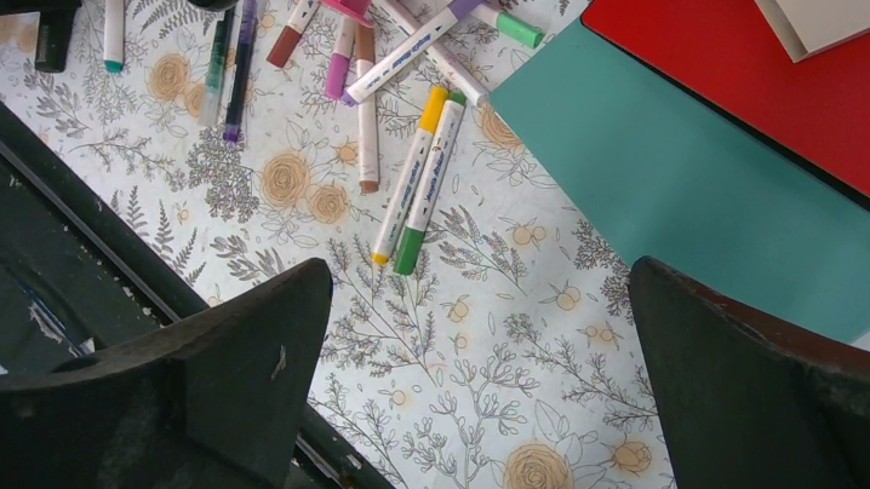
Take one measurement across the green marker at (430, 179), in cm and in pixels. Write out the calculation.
Real size ≈ 12.5 cm
Edge pixels: (400, 274), (459, 92)
Size in the image = √((459 − 400)² + (274 − 92)²) = 191 px
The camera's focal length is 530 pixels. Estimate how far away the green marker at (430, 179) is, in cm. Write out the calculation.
Depth = focal length × real size / size in the image = 530 × 12.5 / 191 = 34.7 cm
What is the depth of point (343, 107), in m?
0.373
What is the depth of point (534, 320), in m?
0.316
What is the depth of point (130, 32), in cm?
44.1
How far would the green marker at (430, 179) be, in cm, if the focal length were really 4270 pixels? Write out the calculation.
Depth = focal length × real size / size in the image = 4270 × 12.5 / 191 = 279.5 cm
